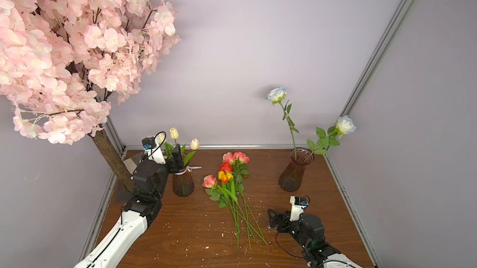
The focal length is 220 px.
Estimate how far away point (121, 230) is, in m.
0.505
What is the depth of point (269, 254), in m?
0.858
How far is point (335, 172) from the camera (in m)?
1.174
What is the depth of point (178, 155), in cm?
68.5
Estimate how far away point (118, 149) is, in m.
1.243
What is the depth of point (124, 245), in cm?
48.9
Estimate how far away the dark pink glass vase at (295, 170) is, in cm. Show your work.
Real span ≈ 22.6 cm
Endpoints: (284, 191), (306, 148)
Span in the image = √((306 - 284)² + (191 - 148)²) = 48 px
Depth = focal length · real span / span in the image = 220 · 22.6 / 48 = 103.6 cm
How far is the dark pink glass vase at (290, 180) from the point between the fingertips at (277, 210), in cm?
20.3
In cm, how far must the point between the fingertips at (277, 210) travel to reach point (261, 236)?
12.8
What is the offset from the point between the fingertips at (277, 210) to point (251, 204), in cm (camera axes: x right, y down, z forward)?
-8.0, -0.2, 12.5
